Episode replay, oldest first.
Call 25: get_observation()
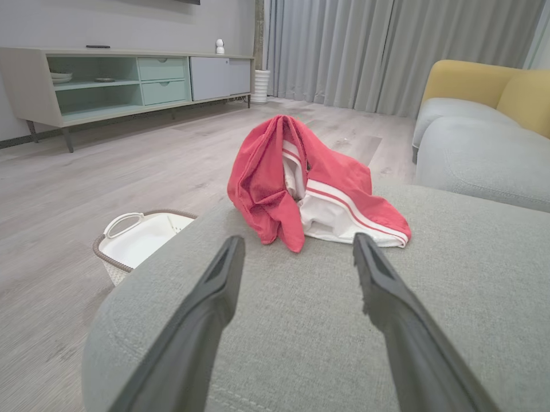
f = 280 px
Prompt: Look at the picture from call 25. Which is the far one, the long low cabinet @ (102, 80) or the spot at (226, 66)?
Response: the spot at (226, 66)

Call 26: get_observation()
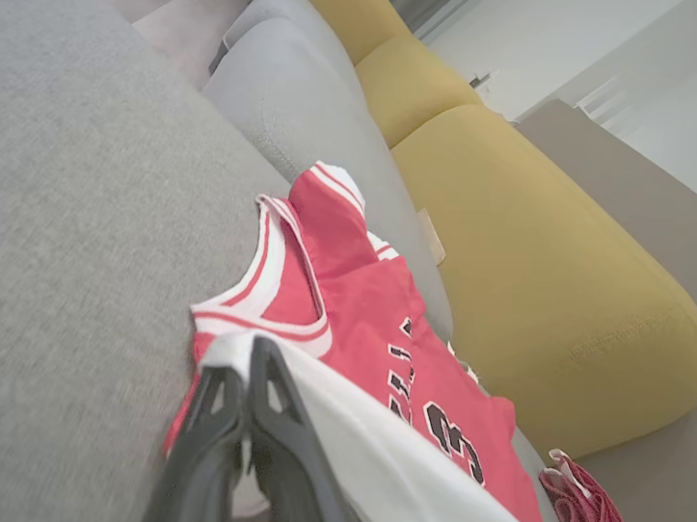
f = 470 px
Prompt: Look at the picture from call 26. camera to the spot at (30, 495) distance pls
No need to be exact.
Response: 0.1 m

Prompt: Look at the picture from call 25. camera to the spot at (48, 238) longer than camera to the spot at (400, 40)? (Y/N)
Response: N

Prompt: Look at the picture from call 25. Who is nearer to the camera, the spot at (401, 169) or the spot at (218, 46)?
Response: the spot at (401, 169)

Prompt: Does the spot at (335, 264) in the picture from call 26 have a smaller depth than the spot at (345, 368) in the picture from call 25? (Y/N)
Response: N

